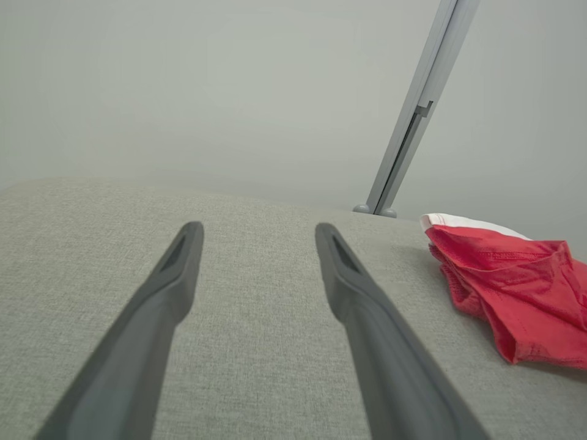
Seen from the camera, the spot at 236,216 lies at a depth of 36.4 centimeters.
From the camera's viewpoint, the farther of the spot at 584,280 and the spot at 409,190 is the spot at 409,190.
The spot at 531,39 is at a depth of 58.6 centimeters.
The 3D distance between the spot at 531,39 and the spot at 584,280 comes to 55.2 centimeters.
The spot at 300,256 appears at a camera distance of 31.4 centimeters.
